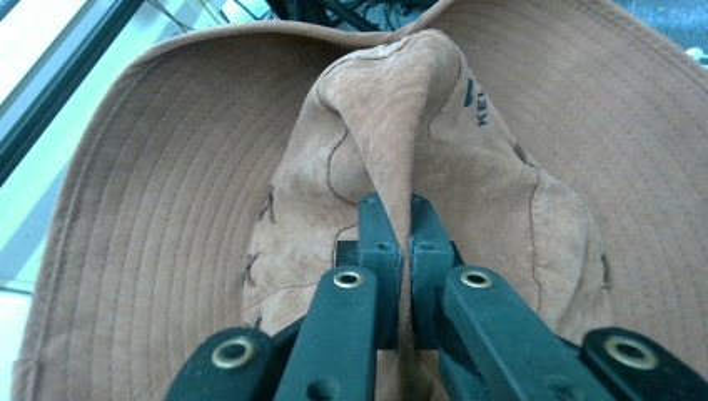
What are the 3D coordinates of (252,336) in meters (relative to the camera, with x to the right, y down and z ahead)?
(-0.017, 0.023, 0.061)

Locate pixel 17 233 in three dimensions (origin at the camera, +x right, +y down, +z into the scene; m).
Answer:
(-1.033, 0.099, 1.104)

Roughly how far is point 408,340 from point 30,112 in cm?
114.7

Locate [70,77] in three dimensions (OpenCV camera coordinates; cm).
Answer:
(-72.7, -31.6, 92.1)

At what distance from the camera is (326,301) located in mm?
68

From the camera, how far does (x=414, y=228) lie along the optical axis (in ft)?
0.303

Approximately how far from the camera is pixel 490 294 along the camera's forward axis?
0.068 metres

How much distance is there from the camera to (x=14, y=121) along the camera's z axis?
2.833 feet

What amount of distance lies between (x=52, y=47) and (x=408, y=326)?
1309 mm

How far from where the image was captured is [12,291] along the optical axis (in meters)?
1.124

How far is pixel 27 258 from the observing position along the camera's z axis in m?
1.147

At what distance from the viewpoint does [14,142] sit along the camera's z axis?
858 mm

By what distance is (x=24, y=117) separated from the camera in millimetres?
866

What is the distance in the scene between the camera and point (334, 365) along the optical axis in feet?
0.175

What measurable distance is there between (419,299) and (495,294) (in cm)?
2.0

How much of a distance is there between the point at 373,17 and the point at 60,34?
1108 millimetres
